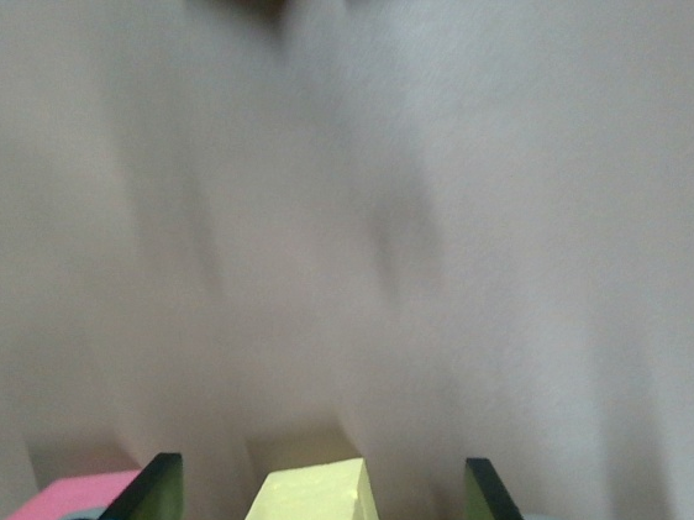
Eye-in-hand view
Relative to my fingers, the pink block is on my left.
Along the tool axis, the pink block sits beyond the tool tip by 10.8 cm.
